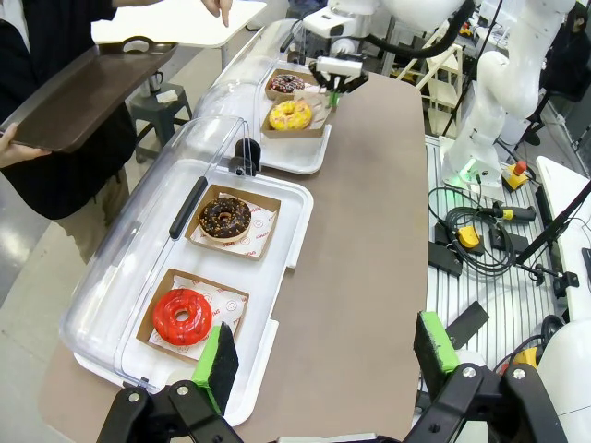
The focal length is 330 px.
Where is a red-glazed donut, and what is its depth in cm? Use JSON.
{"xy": [181, 332], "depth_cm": 45.4}
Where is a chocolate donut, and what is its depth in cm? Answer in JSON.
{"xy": [224, 219], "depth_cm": 59.1}
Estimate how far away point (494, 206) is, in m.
0.886
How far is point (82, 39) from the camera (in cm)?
50.5
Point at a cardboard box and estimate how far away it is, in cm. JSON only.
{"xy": [146, 327], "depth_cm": 46.8}
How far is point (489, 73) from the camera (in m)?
0.730
